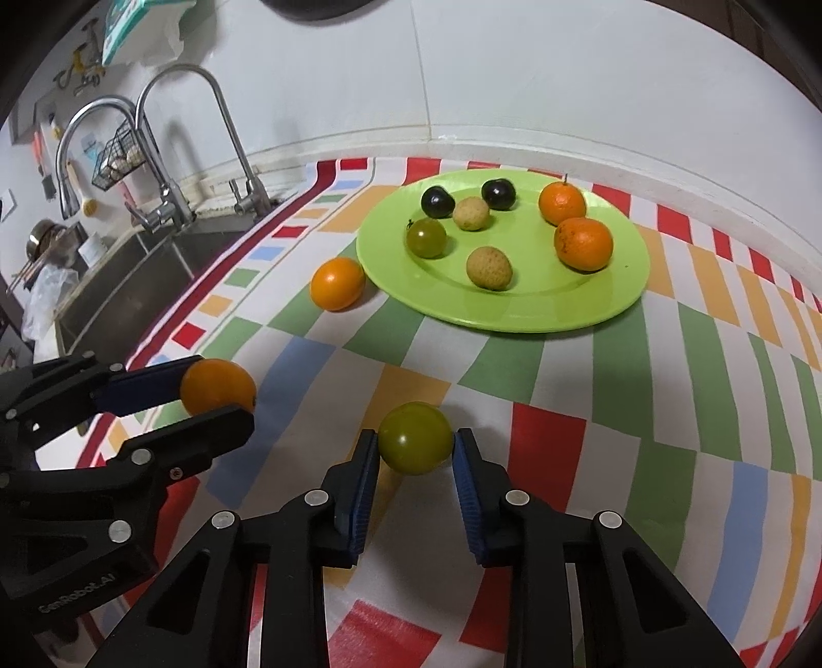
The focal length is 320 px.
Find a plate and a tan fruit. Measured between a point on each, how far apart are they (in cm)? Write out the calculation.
Plate: at (546, 295), depth ≈ 17.6 cm
Tan fruit: at (489, 270), depth ≈ 17.4 cm
Difference in the image plane ≈ 3.8 cm
Depth difference = 17.6 - 17.4 = 0.2 cm
Distance = √(difference in the image plane² + depth difference²) = √(3.8² + 0.2²) = 3.8 cm
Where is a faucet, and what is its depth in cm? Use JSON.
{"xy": [255, 198], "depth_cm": 34.4}
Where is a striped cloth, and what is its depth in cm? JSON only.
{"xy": [677, 413], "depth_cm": 12.3}
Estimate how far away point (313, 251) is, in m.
0.255
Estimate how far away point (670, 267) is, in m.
0.191
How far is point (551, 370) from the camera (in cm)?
15.3
